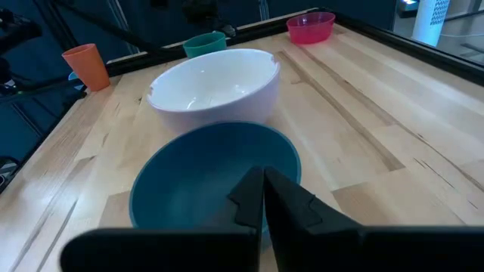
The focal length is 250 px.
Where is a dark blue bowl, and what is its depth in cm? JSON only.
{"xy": [190, 174], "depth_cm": 27.6}
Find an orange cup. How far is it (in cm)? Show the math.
Pixel: (83, 59)
Edge pixels: (77, 47), (96, 90)
Size in the image = sqrt((96 - 77)**2 + (90 - 47)**2) = 47 px
True size ~ 11.2 cm
Depth = focal length * true size / size in the image = 250 * 11.2 / 47 = 59.6 cm
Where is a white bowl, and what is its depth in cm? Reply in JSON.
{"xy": [219, 88], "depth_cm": 41.0}
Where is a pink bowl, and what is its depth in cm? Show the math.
Pixel: (310, 26)
Edge pixels: (289, 32), (332, 23)
Size in the image = sqrt((332 - 289)**2 + (32 - 23)**2) = 44 px
True size ~ 10.3 cm
Depth = focal length * true size / size in the image = 250 * 10.3 / 44 = 58.5 cm
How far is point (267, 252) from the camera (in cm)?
22.0
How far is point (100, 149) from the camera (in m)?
0.415
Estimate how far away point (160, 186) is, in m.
0.252
